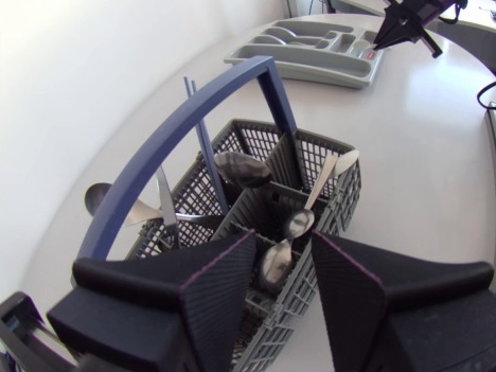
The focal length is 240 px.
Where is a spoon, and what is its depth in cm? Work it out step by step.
Pixel: (244, 170)
Endpoints: (215, 158), (269, 180)
Size in pixels = sqrt((269 - 215)^2 + (180 - 158)^2) = 58 px
Real size: about 4.3 cm
Distance = focal length * real size / size in pixels = 240 * 4.3 / 58 = 17.8 cm
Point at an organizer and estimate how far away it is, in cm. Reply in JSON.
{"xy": [321, 52], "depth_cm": 49.1}
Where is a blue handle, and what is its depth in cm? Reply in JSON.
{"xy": [258, 68], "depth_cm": 16.2}
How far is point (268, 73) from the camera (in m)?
0.177
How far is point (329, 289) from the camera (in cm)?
7.8
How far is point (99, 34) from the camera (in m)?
0.428
